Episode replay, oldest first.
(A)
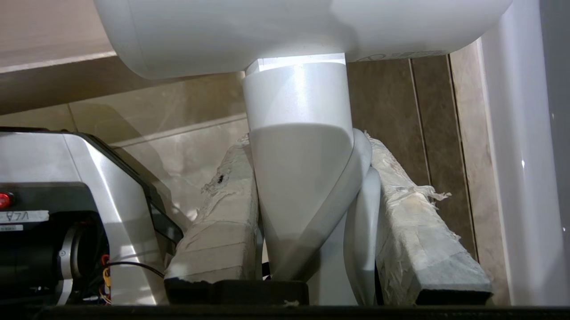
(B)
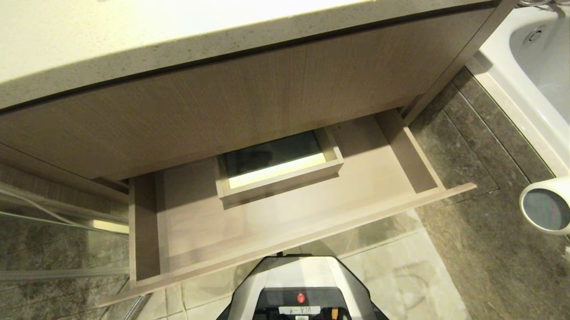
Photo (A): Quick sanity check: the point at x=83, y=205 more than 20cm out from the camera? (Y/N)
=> Y
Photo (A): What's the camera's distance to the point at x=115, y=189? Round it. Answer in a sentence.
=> Its depth is about 53cm.
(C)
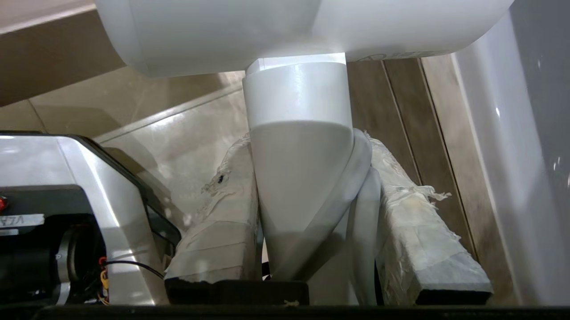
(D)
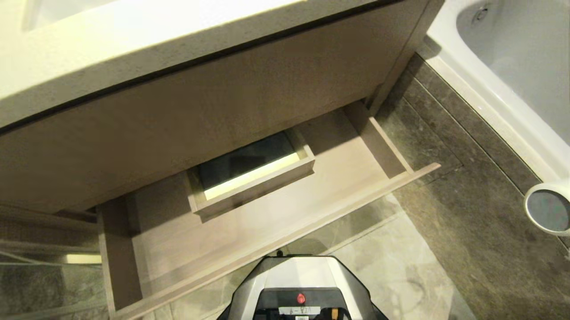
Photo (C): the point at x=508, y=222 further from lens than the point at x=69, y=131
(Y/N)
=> N
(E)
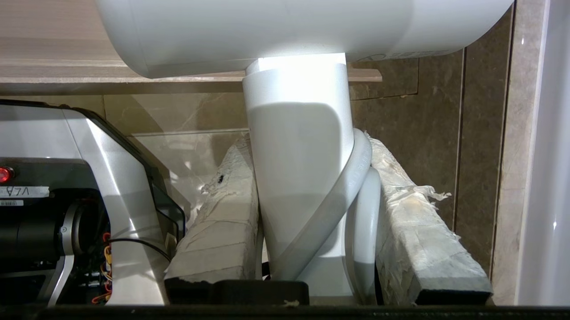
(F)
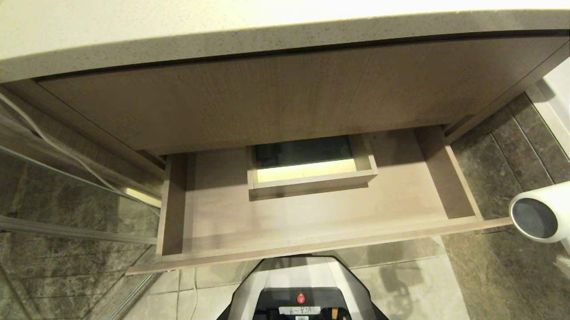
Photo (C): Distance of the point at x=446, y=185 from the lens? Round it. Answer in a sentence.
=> The camera is 36cm from the point at x=446, y=185.
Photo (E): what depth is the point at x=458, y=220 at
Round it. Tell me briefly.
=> About 40cm.
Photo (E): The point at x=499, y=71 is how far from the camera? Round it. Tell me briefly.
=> About 33cm from the camera.
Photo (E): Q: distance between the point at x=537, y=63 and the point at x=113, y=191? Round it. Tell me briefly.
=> Estimated: 65cm.
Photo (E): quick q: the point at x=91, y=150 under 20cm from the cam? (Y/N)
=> N
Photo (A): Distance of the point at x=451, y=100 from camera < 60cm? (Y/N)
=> Y
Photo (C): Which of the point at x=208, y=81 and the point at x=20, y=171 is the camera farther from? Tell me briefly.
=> Probably the point at x=208, y=81.
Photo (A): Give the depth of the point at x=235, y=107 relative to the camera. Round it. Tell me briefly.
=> Maybe 80cm.
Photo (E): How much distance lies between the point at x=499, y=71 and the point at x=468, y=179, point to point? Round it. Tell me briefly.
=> Estimated: 14cm.
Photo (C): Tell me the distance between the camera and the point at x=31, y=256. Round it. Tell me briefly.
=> 53cm.
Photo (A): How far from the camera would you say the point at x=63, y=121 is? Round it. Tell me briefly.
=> Estimated at 69cm.
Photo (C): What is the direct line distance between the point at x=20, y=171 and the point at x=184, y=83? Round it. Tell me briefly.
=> Roughly 40cm.
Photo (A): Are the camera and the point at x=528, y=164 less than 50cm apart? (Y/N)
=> Y
